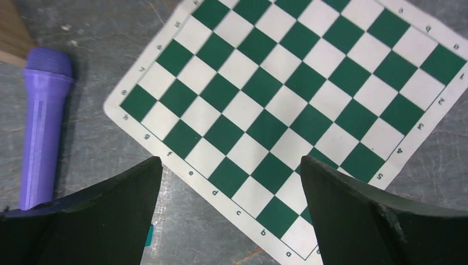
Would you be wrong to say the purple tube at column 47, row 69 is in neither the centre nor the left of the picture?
yes
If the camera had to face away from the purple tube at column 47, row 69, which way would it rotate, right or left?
right
